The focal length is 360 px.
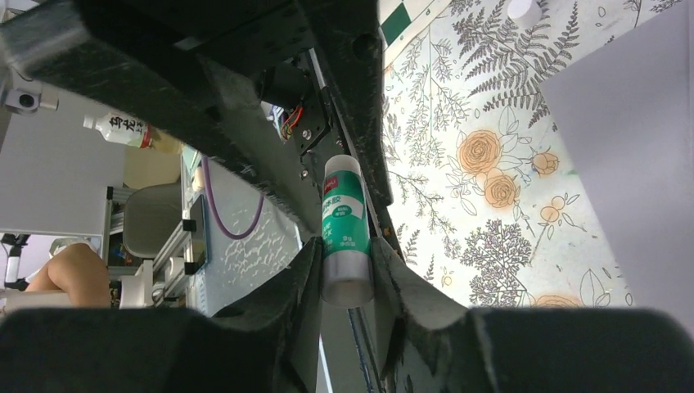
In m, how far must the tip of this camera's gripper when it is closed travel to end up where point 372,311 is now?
0.247

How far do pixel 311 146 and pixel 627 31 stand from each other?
1.161ft

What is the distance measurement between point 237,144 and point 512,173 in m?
0.233

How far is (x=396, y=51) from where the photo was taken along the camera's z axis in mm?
400

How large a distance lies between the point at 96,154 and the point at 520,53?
2.494 m

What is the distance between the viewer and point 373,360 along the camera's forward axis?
36.3cm

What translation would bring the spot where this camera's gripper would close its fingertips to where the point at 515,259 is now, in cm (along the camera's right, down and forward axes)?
(12.9, 2.7, 12.4)

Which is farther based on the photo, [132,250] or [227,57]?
[132,250]

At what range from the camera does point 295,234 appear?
1.636ft

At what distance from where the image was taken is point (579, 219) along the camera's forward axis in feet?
0.802

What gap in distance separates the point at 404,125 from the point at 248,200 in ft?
1.149

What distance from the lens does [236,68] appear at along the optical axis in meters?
0.148

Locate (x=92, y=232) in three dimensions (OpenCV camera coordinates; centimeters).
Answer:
(-147.8, 18.6, 201.1)

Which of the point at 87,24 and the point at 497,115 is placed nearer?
the point at 87,24

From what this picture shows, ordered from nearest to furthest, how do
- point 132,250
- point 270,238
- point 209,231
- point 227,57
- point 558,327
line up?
point 558,327, point 227,57, point 270,238, point 209,231, point 132,250

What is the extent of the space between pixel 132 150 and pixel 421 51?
2450mm

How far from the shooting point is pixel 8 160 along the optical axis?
182.8 centimetres

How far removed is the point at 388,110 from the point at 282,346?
0.362 m

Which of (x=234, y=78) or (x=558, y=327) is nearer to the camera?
(x=558, y=327)

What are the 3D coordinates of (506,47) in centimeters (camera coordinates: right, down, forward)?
(13.4, -13.2, 30.2)

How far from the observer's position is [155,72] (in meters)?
0.093

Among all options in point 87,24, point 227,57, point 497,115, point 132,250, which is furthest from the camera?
point 132,250

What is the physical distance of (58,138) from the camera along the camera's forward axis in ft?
6.585

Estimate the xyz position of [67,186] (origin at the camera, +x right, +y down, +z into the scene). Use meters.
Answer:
(-1.602, -0.081, 1.981)

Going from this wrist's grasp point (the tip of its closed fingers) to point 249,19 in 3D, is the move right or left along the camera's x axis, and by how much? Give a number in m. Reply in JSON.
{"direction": "left", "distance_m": 0.032}

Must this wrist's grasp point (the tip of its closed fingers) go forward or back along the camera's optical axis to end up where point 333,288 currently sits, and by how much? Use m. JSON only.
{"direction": "back", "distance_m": 0.026}

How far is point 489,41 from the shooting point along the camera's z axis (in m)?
0.314
